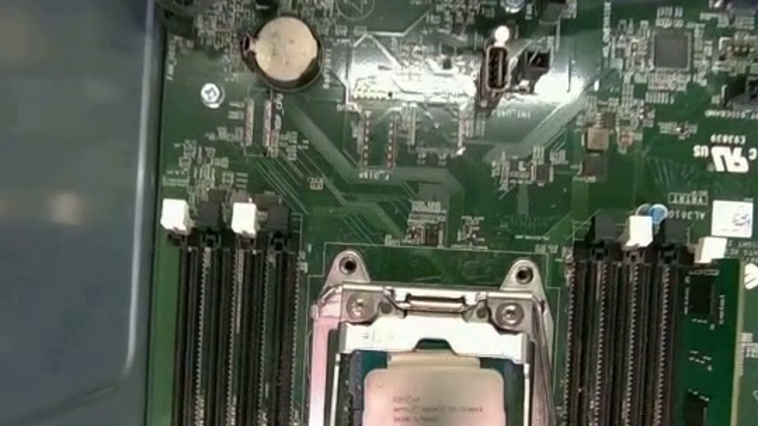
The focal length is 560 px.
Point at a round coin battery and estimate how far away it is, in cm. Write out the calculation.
Location: (284, 51)
Edge pixels: (259, 26), (312, 79)
Span in pixels = √((312 - 259)² + (79 - 26)²) = 75 px
Physical span ≈ 2.3 cm
Depth = focal length × physical span / span in pixels = 560 × 2.3 / 75 = 17.2 cm
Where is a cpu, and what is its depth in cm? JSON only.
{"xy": [435, 422], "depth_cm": 17.0}
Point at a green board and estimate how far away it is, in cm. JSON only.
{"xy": [414, 135], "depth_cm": 17.8}
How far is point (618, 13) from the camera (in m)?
0.178
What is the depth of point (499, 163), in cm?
17.8
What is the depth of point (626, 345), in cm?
17.4
